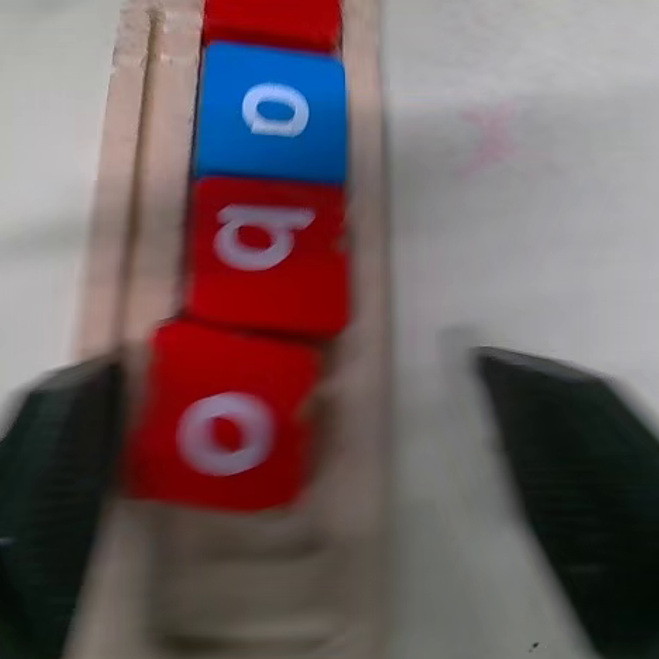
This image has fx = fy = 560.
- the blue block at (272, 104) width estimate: 3.1cm
